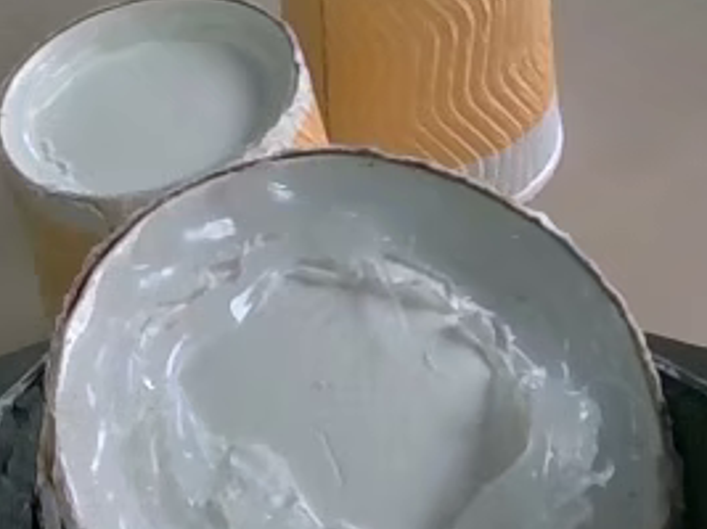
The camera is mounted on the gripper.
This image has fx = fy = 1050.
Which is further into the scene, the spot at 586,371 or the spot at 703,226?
the spot at 703,226
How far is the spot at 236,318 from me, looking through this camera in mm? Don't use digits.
ninety-four millimetres
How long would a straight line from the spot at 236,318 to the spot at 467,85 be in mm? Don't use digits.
one hundred forty-three millimetres
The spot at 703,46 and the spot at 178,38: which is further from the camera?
the spot at 703,46
